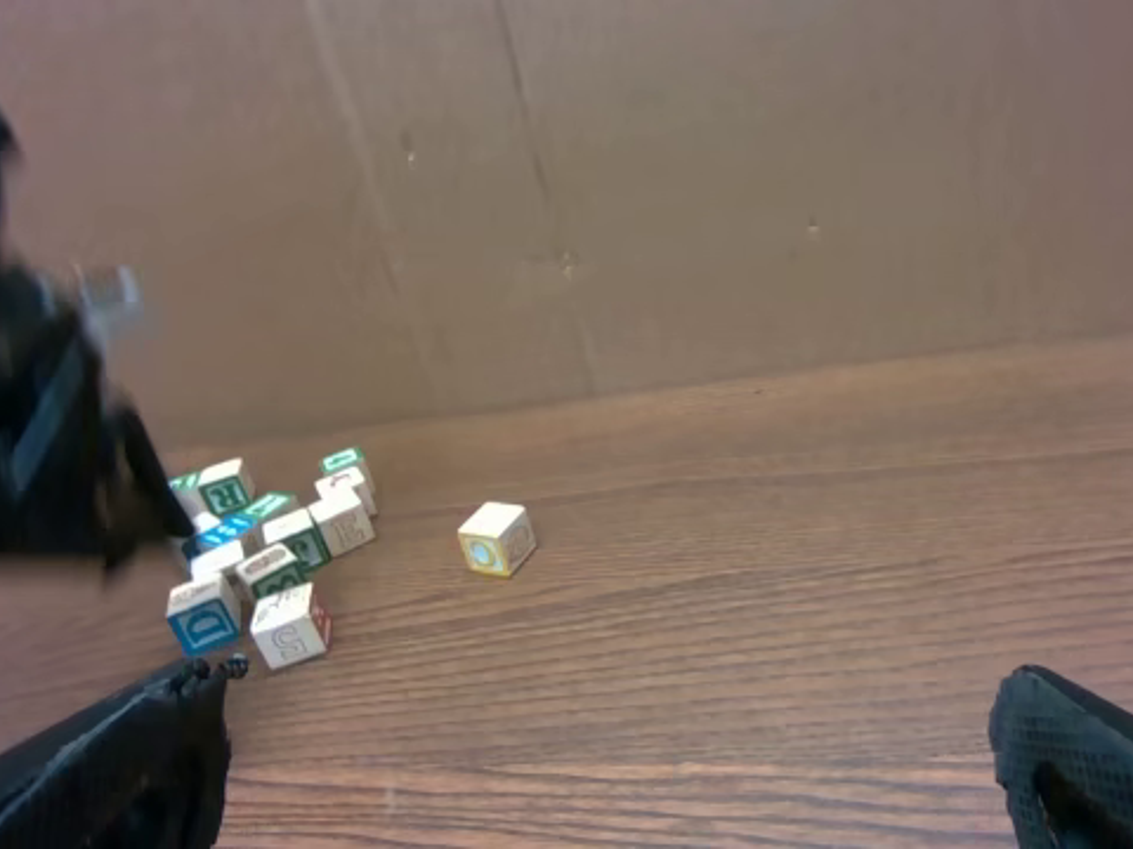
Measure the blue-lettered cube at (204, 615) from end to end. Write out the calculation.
Physical size ≈ 4.2 cm
Edge pixels: (193, 581), (216, 650)
Size in pixels = √((216 − 193)² + (650 − 581)²) = 73 px
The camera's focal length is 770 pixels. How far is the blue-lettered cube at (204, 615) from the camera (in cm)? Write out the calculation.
Distance = focal length × physical size / size in pixels = 770 × 4.2 / 73 = 44.3 cm
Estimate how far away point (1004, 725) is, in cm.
9.5
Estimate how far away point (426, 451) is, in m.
0.628
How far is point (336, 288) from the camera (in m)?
0.652
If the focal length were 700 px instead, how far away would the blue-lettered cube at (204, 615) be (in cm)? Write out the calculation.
Distance = focal length × physical size / size in pixels = 700 × 4.2 / 73 = 40.3 cm
